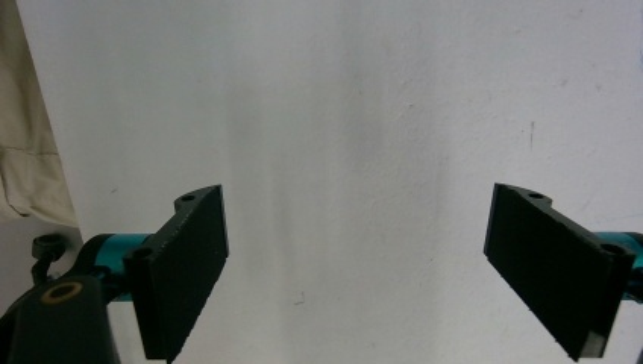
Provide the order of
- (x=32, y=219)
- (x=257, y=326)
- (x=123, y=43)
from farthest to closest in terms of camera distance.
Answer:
(x=32, y=219), (x=257, y=326), (x=123, y=43)

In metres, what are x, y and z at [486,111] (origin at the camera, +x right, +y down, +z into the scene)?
(0.087, -0.037, 0.174)

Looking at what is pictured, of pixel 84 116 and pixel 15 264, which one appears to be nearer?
pixel 84 116

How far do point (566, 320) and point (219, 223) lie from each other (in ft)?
0.294

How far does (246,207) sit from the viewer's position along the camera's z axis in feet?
0.544

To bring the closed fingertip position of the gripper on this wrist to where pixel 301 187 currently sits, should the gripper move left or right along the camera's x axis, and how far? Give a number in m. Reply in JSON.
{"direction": "left", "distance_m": 0.019}

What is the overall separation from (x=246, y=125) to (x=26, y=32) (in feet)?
0.323

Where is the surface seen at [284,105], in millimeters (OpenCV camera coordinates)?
(-18, -37, 159)

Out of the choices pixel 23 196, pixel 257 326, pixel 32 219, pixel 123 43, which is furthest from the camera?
pixel 32 219

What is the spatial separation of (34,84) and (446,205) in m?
0.289

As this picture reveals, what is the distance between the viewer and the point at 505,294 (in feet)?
0.652

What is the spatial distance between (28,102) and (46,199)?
0.245 ft

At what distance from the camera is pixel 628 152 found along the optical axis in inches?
7.56

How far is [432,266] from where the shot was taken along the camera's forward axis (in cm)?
18.7

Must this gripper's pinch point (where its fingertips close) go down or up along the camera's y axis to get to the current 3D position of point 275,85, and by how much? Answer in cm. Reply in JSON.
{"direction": "up", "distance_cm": 5.2}

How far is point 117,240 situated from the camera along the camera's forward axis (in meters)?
0.074

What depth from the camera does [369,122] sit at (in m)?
0.166

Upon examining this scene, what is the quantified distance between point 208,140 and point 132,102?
3.7 cm

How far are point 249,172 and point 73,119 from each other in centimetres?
8.1

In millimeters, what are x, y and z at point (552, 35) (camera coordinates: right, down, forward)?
(122, -77, 171)

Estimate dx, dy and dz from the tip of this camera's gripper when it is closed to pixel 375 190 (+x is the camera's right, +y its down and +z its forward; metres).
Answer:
(0.020, -0.002, 0.061)

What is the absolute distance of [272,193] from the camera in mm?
166

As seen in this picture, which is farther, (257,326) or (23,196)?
(23,196)

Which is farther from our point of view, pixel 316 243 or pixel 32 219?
pixel 32 219

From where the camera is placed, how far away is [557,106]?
0.589ft

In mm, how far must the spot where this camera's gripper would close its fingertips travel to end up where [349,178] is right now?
59

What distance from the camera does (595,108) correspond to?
0.183m
